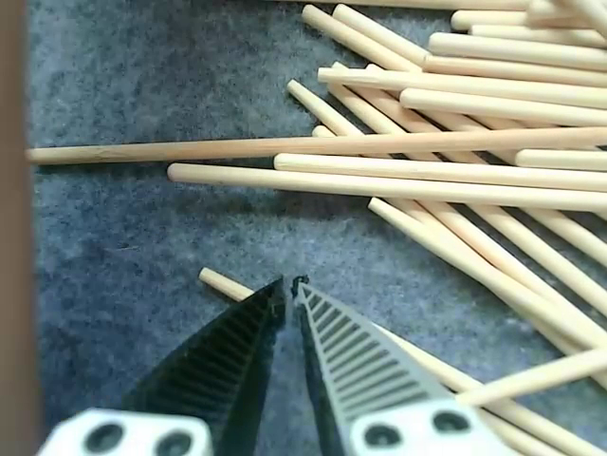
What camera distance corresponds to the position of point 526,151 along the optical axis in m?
0.12

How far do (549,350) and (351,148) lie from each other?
0.274 ft

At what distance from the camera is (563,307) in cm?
12.4

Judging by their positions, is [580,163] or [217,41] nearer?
[580,163]

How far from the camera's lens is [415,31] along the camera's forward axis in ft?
0.46

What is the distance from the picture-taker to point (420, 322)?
131 mm

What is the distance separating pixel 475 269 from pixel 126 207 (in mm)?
111

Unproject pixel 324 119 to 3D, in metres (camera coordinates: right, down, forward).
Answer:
(0.007, -0.034, 0.135)

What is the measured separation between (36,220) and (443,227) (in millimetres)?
133

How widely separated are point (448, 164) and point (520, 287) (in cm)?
4.0

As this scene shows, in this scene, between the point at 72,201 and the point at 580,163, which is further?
the point at 72,201

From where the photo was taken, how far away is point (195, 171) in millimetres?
129

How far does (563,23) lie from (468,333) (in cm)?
9.6

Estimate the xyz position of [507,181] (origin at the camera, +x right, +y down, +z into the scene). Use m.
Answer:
(0.059, -0.013, 0.123)

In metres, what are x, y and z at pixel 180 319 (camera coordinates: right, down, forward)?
(-0.039, 0.030, 0.138)

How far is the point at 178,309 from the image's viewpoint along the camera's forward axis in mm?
139

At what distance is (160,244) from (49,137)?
0.05 m

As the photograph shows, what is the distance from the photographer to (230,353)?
0.10m

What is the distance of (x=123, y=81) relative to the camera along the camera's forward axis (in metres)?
0.14

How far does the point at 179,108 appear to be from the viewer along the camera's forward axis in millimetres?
143
